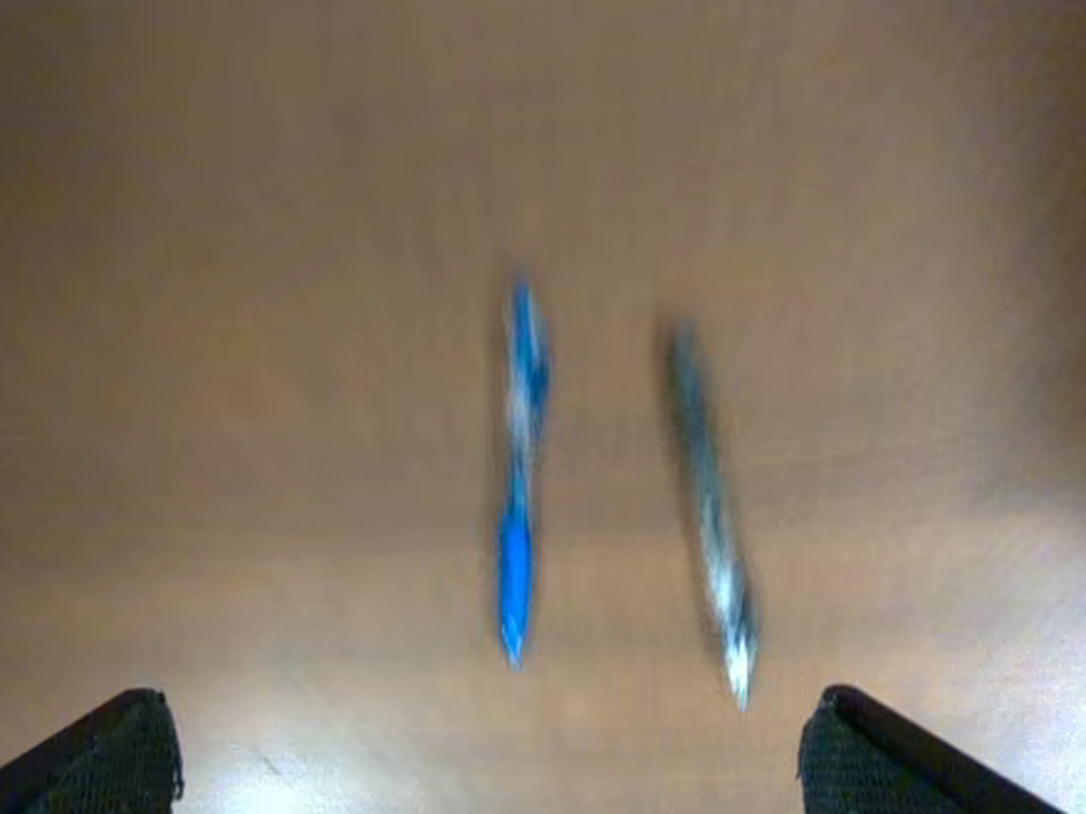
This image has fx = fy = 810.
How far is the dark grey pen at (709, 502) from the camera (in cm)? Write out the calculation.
True span ≈ 13.7 cm
Edges: (673, 337), (750, 685)
Apparent span = √((750 - 673)² + (685 - 337)²) = 356 px
Depth = focal length × true span / apparent span = 810 × 13.7 / 356 = 31.2 cm
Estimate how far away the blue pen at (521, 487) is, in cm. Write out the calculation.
True span ≈ 14.9 cm
Edges: (513, 664), (531, 291)
Apparent span = √((531 - 513)² + (664 - 291)²) = 373 px
Depth = focal length × true span / apparent span = 810 × 14.9 / 373 = 32.4 cm
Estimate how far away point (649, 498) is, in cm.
31.2
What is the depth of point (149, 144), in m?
0.34
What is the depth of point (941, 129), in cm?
28.7
